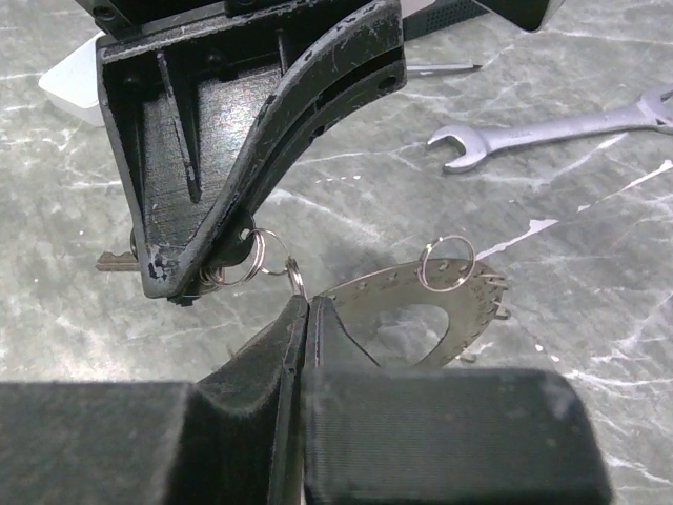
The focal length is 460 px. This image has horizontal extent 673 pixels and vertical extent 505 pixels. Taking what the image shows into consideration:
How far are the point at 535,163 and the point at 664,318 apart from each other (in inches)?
5.46

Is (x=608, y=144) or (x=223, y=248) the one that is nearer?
(x=223, y=248)

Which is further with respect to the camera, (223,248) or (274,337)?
(223,248)

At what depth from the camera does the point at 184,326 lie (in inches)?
11.62

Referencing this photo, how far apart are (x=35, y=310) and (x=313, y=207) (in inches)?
8.01

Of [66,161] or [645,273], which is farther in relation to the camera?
[66,161]

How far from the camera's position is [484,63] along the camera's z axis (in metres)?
0.412

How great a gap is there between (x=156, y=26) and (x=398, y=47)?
7.8 centimetres

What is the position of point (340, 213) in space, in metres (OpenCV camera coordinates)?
(0.003, -0.029, 0.336)

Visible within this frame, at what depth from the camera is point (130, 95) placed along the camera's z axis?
15.4 cm

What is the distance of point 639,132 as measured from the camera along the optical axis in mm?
367

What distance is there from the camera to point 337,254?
31.9 cm

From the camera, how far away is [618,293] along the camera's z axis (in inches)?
11.76

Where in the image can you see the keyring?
(423, 273)

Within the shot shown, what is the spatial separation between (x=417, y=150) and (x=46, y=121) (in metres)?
0.322

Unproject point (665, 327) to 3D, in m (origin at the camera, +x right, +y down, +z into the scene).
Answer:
(0.207, 0.047, 0.287)

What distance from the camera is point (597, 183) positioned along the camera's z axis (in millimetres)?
343

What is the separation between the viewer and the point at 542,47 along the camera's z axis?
42.1 centimetres
